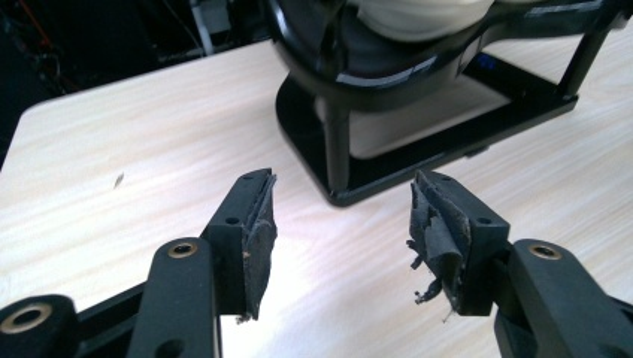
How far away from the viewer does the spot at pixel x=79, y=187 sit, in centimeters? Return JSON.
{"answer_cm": 29.4}

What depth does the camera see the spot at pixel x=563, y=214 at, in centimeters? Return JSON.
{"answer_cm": 23.1}

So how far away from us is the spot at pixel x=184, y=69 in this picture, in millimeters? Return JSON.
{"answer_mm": 456}

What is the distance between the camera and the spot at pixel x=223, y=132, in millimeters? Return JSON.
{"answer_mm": 337}

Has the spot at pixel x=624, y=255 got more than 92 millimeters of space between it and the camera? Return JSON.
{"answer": true}

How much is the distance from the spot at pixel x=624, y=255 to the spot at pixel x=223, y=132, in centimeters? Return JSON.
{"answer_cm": 33.6}

